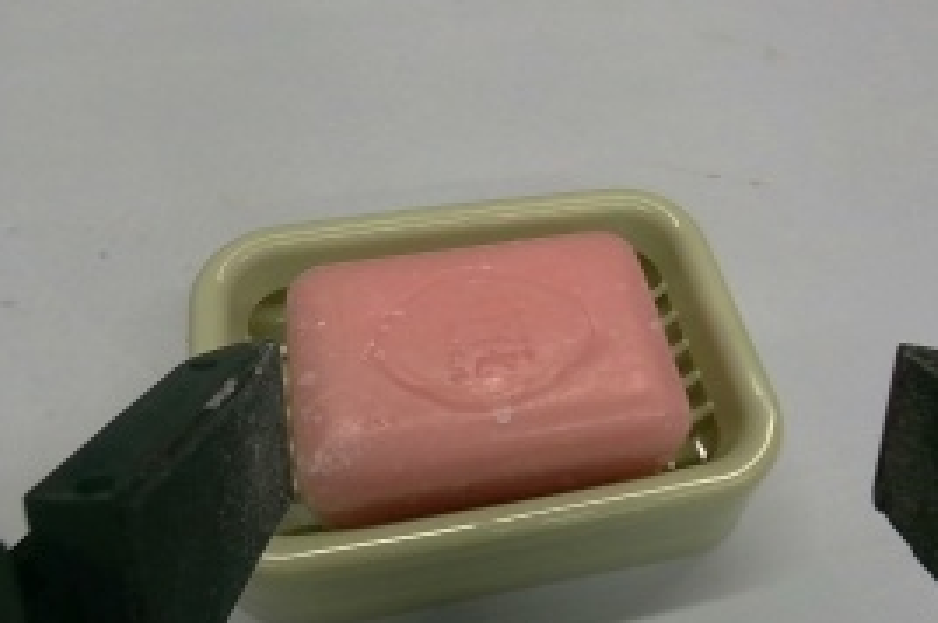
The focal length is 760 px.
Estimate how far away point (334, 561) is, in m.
0.139
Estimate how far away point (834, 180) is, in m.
0.248
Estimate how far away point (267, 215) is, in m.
0.224
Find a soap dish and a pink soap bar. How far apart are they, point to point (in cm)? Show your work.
Soap dish: pixel (369, 572), depth ≈ 14.4 cm
Pink soap bar: pixel (488, 390), depth ≈ 14.6 cm
Offset in the image plane ≈ 4.1 cm
Depth offset = 14.6 − 14.4 = 0.2 cm
Distance = √(offset in the image plane² + depth offset²) = √(4.1² + 0.2²) = 4.1 cm
